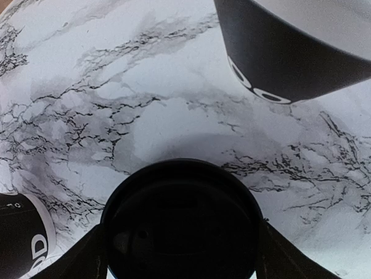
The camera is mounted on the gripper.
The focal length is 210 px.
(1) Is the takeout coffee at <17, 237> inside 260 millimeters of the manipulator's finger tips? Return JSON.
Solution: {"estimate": true}
